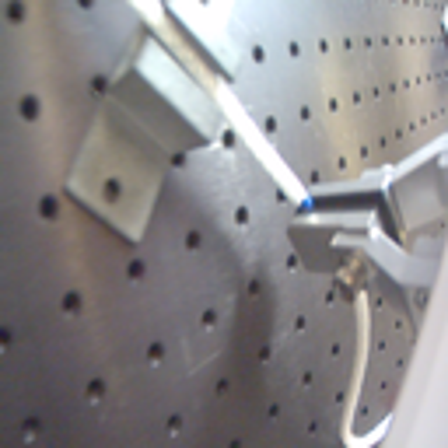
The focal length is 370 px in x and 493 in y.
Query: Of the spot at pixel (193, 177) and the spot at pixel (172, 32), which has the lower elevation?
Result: The spot at pixel (193, 177)
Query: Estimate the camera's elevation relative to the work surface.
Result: Approximately 12.0 cm
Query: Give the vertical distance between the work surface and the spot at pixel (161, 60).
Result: Approximately 2.9 cm
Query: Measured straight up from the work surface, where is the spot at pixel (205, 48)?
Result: Approximately 2.8 cm
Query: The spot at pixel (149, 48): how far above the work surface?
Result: Approximately 2.9 cm
